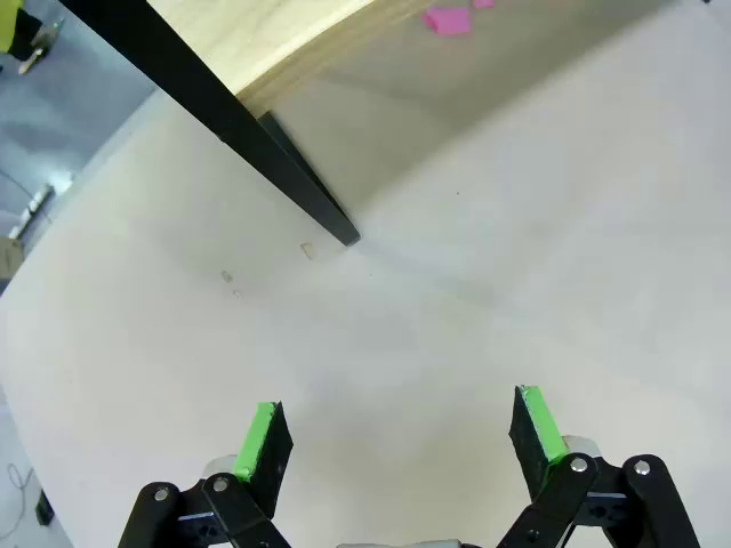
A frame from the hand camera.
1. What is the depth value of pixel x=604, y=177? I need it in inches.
Roughly 9.0 inches
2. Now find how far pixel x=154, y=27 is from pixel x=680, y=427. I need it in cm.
Roughly 31.0 centimetres
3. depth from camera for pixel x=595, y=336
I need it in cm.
Roughly 21.9 centimetres
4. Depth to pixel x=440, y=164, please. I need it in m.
Roughly 0.249 metres
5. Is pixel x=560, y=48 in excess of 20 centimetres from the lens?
Yep
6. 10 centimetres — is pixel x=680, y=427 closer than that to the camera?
Nope
